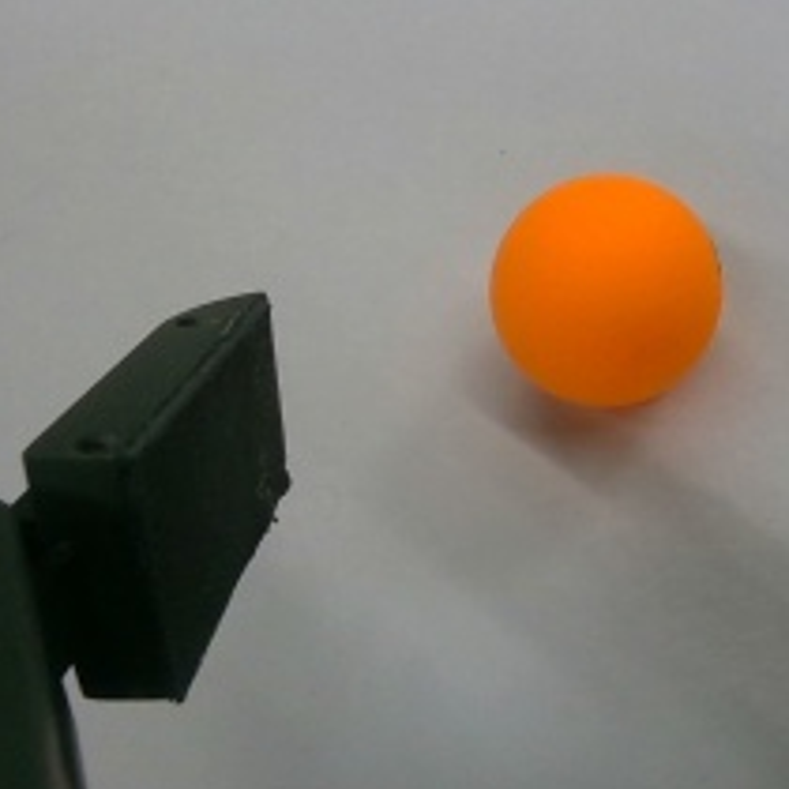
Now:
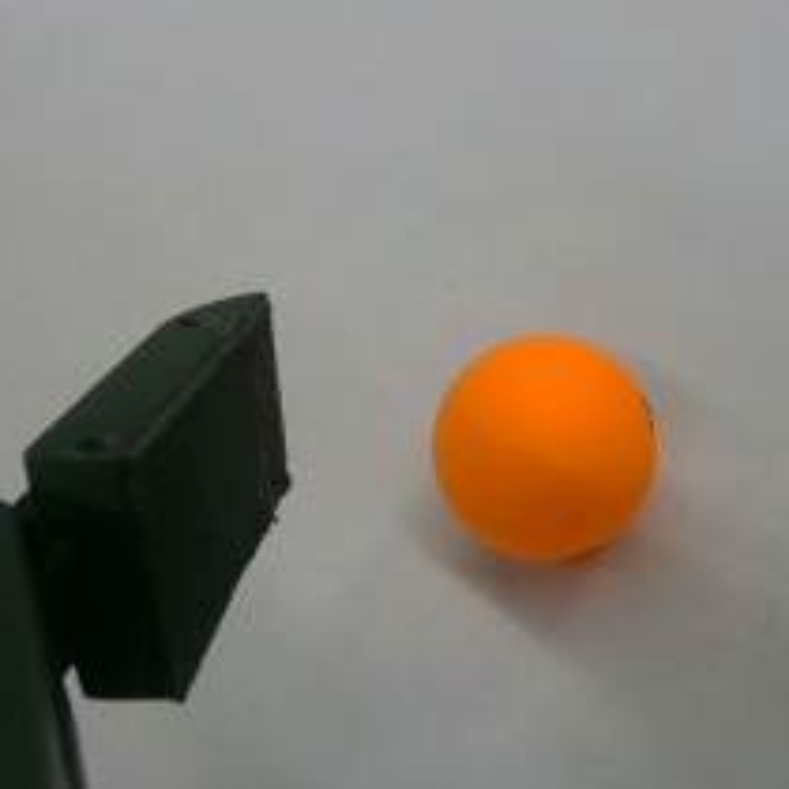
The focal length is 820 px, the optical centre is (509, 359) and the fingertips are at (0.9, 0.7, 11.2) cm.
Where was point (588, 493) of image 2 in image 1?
[647, 343]
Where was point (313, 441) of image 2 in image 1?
[364, 305]
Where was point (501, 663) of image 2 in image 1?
[555, 510]
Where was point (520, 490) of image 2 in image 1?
[577, 341]
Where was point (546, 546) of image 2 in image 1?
[604, 395]
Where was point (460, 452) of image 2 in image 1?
[517, 303]
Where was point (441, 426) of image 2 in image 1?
[498, 274]
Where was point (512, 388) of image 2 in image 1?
[572, 237]
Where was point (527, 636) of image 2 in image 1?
[582, 487]
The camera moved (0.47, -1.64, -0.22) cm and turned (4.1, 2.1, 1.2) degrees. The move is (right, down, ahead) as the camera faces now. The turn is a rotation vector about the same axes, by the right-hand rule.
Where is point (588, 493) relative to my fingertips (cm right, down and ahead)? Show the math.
In image 1: (647, 343)
Lens distortion: small
Without the rotation = (647, 343) rotated by (-4.1, -2.1, -1.2) degrees = (617, 399)
Parallax in y = 399 - 493 = -94 px
Pixels from centre = 399 - 359 = 40 px
Depth = (focal length * move down - pixels from centre * move ahead) / parallax = (820 * (-1.64) - 40 * (-0.22)) / (-94) = (-1344.8 - (-8.8)) / (-94) = -1336 / (-94) = 14.2 cm
Right of the camera = (x - centre x) * depth / focal length = (588 - 509) * 14.2 / 820 = 1.4 cm
Down from the camera = (y - centre y) * depth / focal length = (493 - 359) * 14.2 / 820 = 2.3 cm
Offset = (right, down, depth) - fingertips = (1.4, 2.3, 14.2) - (0.9, 0.7, 11.2) = (0.5, 1.6, 3.0) cm
Is that point where the fingertips would close? no
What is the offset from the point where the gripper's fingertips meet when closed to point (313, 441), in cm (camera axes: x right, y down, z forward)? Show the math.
In image 1: (364, 305)
Lens distortion: small
Without the rotation = (364, 305) rotated by (-4.1, -2.1, -1.2) degrees = (333, 367)
Parallax in y = 367 - 441 = -74 px
Pixels from centre = 367 - 359 = 8 px
Depth = (focal length * move down - pixels from centre * move ahead) / parallax = (820 * (-1.64) - 8 * (-0.22)) / (-74) = (-1344.8 - (-1.76)) / (-74) = -1343.04 / (-74) = 18.1 cm
Right of the camera = (x - centre x) * depth / focal length = (313 - 509) * 18.1 / 820 = -4.3 cm
Down from the camera = (y - centre y) * depth / focal length = (441 - 359) * 18.1 / 820 = 1.8 cm
Offset = (right, down, depth) - fingertips = (-4.3, 1.8, 18.1) - (0.9, 0.7, 11.2) = (-5.2, 1.1, 6.9) cm
Is that point where the fingertips would close? no
